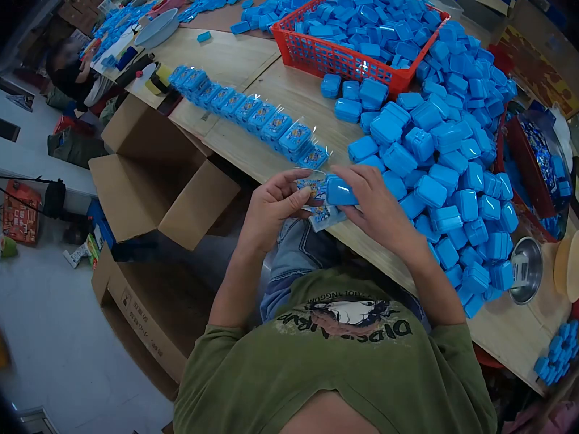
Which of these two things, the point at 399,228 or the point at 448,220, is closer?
the point at 399,228

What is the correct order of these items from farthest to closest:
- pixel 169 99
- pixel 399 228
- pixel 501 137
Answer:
pixel 169 99 → pixel 501 137 → pixel 399 228

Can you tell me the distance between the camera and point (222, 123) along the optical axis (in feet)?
1.76

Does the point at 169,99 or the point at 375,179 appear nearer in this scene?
the point at 375,179

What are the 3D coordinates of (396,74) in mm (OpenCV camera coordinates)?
(204, -281, 330)

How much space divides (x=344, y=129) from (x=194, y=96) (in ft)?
1.24

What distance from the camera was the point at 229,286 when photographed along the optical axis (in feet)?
1.07

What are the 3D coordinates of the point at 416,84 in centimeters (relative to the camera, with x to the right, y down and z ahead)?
(31.7, -34.0, 42.1)

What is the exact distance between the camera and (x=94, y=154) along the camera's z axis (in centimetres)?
157.1

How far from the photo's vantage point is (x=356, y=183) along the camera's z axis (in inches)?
10.23

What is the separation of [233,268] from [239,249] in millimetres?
35

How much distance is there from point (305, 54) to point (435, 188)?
443mm

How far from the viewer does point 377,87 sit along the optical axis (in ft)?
1.25

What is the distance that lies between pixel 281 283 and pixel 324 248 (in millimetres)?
142

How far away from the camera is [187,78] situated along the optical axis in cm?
42.2

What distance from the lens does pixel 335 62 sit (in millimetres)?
428

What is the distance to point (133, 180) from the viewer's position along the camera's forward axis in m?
0.83

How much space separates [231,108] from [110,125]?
0.96 metres

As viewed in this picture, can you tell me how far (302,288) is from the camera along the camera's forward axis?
0.45m

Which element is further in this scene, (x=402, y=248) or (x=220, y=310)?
(x=220, y=310)

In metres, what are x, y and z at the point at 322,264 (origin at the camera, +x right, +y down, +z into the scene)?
(0.079, 0.115, 0.523)

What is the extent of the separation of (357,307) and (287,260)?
0.834 ft

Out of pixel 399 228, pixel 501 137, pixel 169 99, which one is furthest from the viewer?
pixel 169 99
